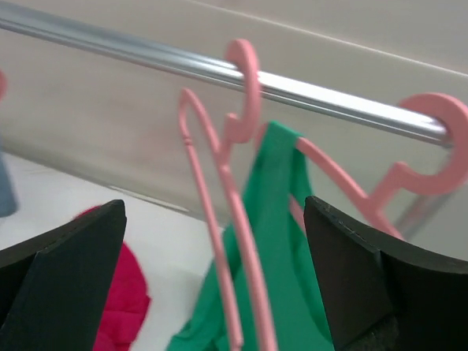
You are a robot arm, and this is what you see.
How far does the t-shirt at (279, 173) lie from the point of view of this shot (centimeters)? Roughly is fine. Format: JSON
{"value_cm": 42}
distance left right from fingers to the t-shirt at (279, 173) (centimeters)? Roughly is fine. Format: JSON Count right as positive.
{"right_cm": 8}
